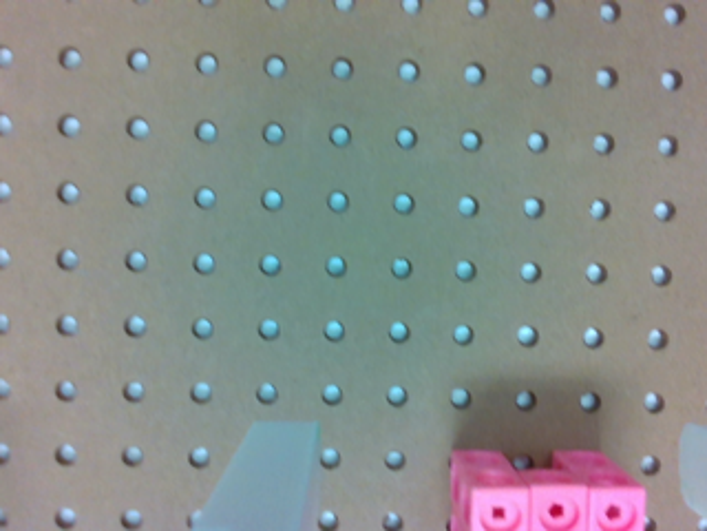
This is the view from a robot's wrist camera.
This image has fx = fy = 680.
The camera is 26.0 centimetres above the table.
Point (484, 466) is 1.8 centimetres above the table.
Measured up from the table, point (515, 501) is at 4.0 centimetres.
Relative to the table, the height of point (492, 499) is 3.9 centimetres.
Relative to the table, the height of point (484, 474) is 2.7 centimetres.
